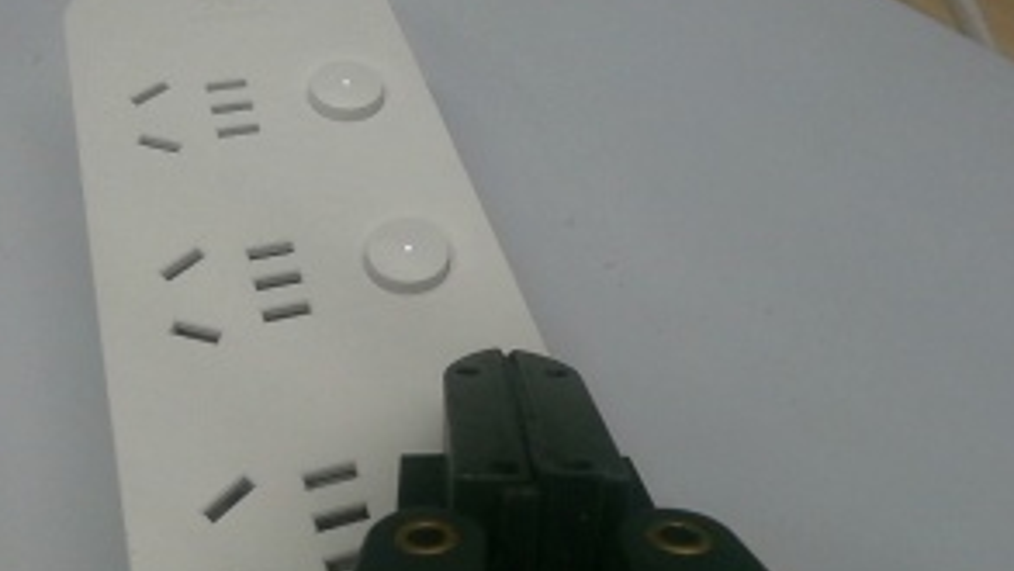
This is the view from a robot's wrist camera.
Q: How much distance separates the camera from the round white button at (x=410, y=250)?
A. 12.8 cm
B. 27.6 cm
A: A.
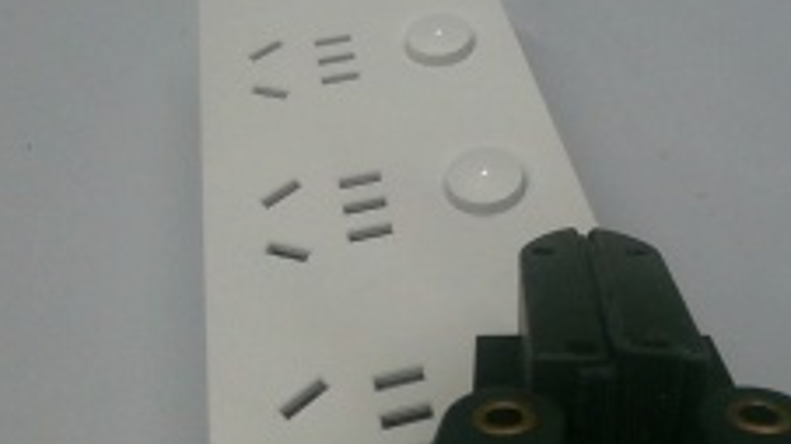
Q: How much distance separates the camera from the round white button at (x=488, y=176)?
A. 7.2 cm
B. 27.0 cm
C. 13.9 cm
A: C.
